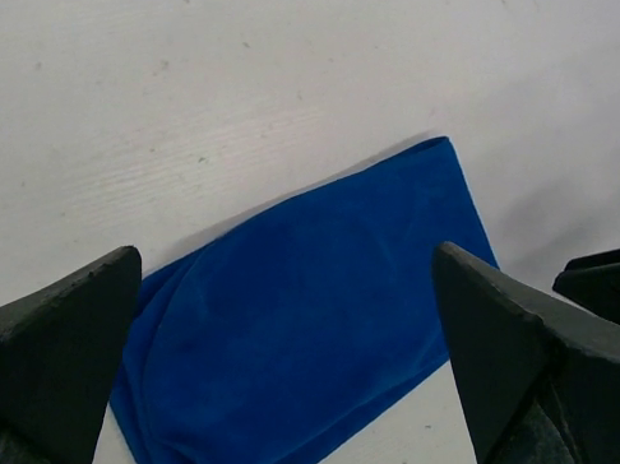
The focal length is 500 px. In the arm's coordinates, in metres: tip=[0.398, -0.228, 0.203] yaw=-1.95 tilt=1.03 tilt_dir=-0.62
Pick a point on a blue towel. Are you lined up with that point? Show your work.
Blue towel: pixel (282, 335)
Going straight down, the gripper lands at: (187, 244)
Offset right in the image ≈ 0.061 m
Offset up in the image ≈ -0.060 m
Image right, in the arm's axes = (cos(yaw), sin(yaw)) = (cos(-1.95), sin(-1.95)) = (-0.370, -0.929)
Image up, in the arm's axes = (-sin(yaw), cos(yaw)) = (0.929, -0.370)
Move = offset right · image right + offset up · image up = 0.061 · (-0.370, -0.929) + (-0.060) · (0.929, -0.370) = (-0.078, -0.034) m
Target = tip + move = (0.398, -0.228) + (-0.078, -0.034) = (0.320, -0.262) m
Length of the move = √((-0.078)² + (-0.034)²) = 0.085 m
Lined up (within 0.02 m)? 0.085 ≥ 0.02, so no
